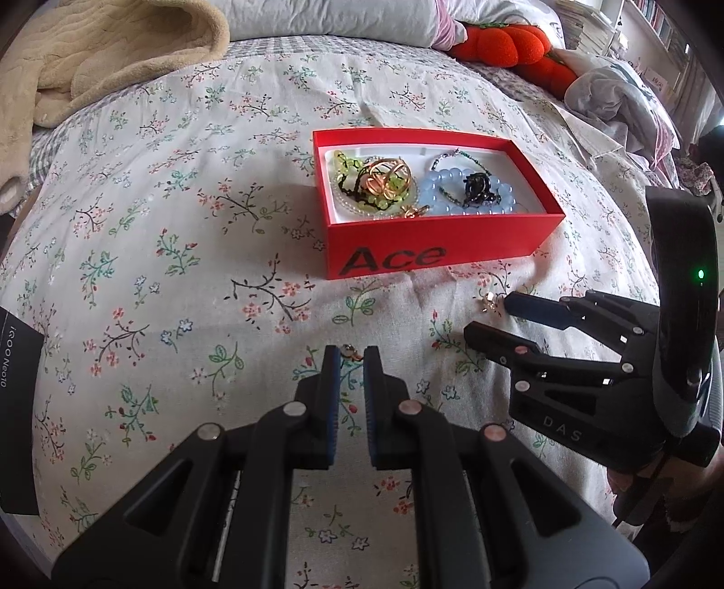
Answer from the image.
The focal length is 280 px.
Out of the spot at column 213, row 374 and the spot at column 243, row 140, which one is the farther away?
The spot at column 243, row 140.
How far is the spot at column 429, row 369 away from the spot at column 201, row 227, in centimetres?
19.0cm.
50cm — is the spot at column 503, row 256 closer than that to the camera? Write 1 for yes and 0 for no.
1
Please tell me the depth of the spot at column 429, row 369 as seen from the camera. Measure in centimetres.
15.7cm.
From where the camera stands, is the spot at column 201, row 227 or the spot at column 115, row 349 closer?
The spot at column 115, row 349.
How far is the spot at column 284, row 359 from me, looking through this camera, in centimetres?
15.1cm.
